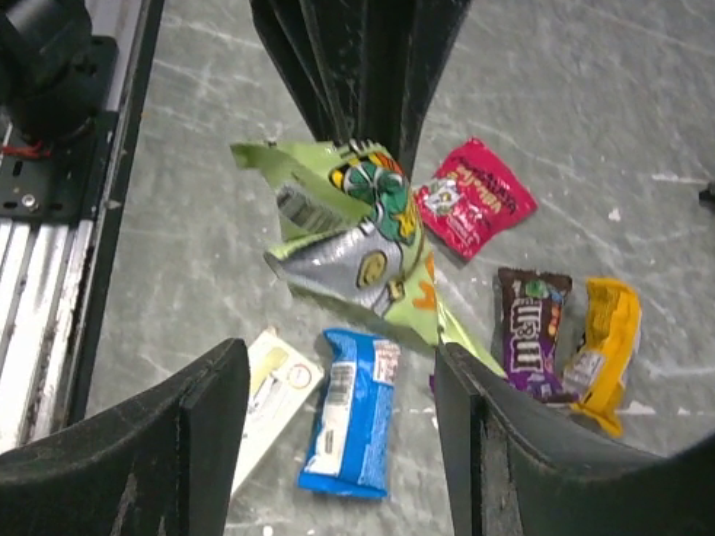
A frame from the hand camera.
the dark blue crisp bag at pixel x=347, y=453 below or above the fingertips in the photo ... below
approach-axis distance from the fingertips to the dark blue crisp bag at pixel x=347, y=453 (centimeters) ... 7.5
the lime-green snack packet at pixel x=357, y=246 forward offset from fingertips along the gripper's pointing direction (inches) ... 0.4
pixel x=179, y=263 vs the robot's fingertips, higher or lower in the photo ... higher
